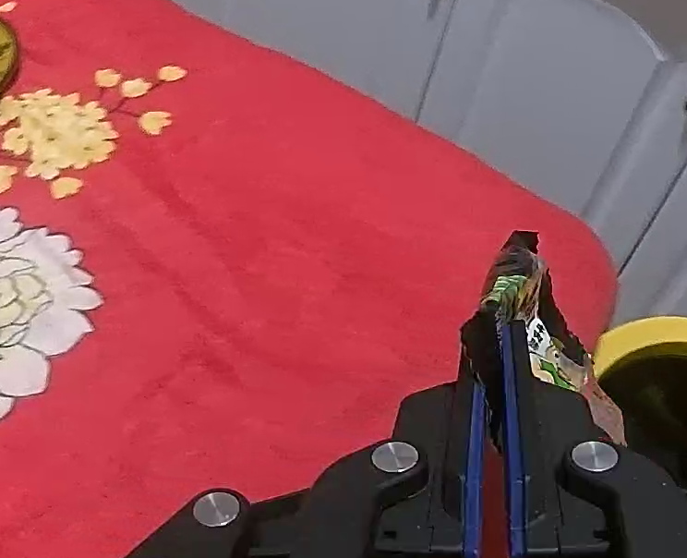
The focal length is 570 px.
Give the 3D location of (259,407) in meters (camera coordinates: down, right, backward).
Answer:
(0.045, -0.031, -0.196)

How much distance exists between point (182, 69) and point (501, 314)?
0.948 feet

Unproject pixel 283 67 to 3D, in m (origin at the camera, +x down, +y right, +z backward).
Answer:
(-0.136, -0.044, -0.357)

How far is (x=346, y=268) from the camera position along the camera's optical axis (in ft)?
0.823

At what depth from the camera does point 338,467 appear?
8.2 centimetres

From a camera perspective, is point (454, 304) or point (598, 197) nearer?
point (454, 304)

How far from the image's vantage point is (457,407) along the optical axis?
94 millimetres

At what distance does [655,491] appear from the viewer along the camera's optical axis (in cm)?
6.6

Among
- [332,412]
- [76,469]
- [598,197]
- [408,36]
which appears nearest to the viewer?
[76,469]

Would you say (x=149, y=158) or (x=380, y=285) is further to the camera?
(x=149, y=158)

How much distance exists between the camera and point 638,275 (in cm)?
74.7

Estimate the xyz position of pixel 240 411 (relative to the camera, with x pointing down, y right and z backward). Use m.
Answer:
(0.046, -0.037, -0.194)

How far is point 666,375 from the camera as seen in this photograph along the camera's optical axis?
35.2 cm

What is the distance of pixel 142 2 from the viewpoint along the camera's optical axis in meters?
0.390

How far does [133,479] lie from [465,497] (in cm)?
13.1

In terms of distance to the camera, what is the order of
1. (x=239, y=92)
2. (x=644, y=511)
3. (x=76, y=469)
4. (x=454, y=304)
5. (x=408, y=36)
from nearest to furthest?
(x=644, y=511)
(x=76, y=469)
(x=454, y=304)
(x=239, y=92)
(x=408, y=36)

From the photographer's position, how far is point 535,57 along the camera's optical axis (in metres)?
0.686

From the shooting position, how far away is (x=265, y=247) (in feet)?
0.824

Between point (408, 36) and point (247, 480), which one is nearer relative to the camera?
point (247, 480)

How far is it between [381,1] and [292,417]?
2.511 ft

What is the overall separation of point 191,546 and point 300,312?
0.162m

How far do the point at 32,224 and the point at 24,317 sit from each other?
0.052m

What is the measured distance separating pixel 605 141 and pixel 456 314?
56.5 centimetres
